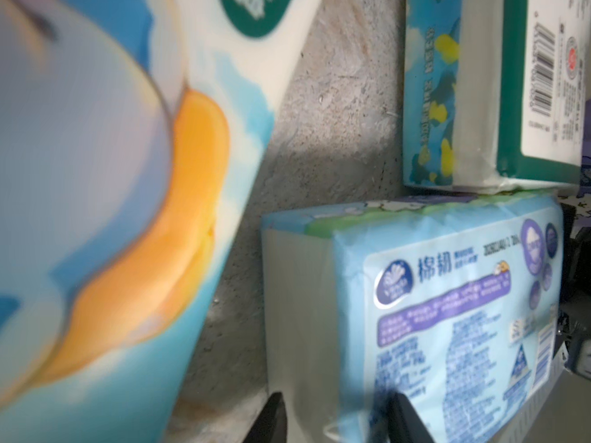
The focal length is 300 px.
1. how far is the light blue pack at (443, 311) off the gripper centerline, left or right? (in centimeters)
Just about 3.5 cm right.
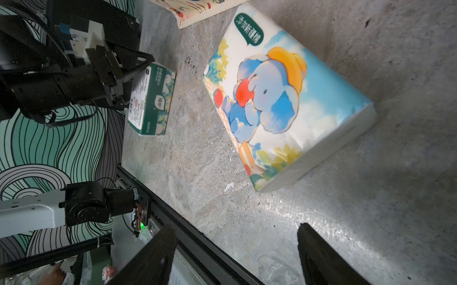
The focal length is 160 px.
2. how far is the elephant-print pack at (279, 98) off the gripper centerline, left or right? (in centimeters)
Just about 3.3 cm right.
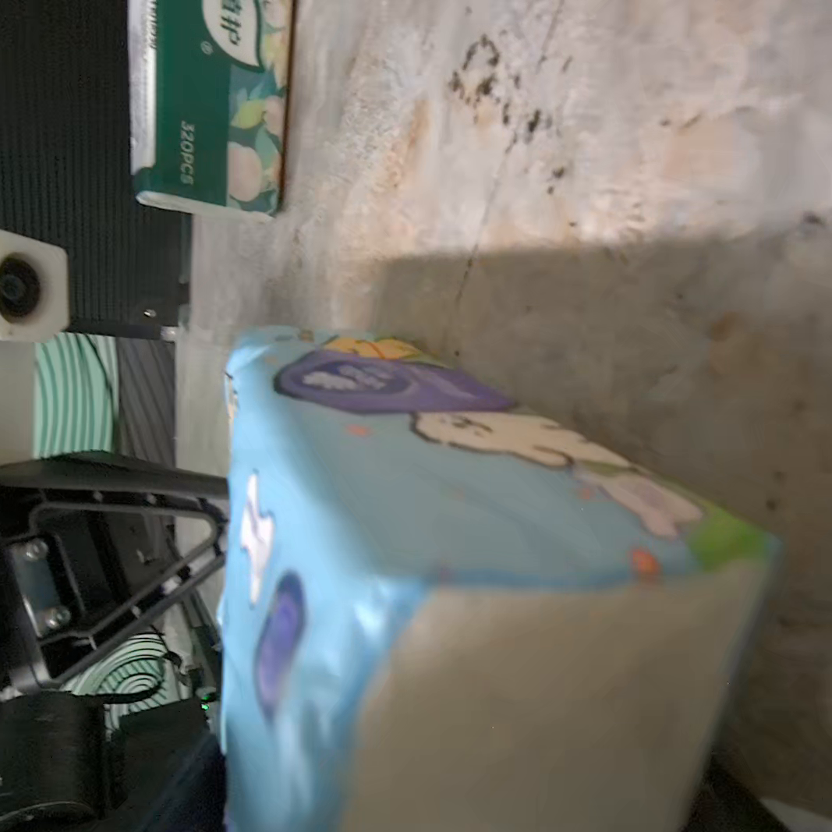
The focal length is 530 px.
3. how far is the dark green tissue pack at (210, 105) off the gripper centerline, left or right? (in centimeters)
Just about 9.7 cm left.
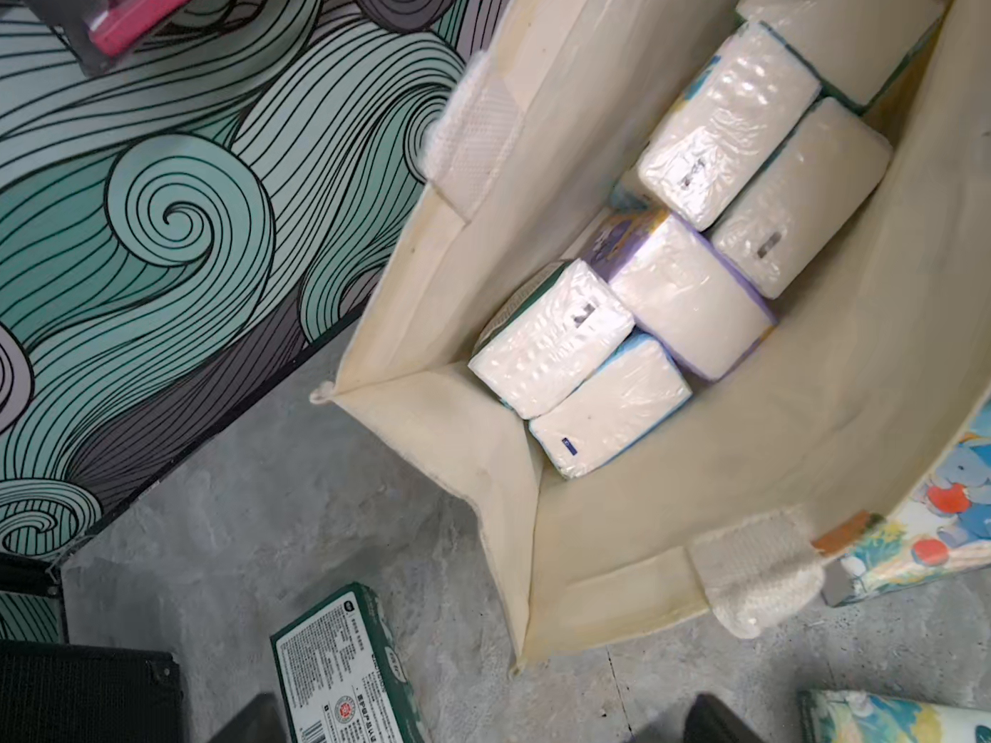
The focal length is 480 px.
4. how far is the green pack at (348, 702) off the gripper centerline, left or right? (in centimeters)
Just about 10.3 cm left.
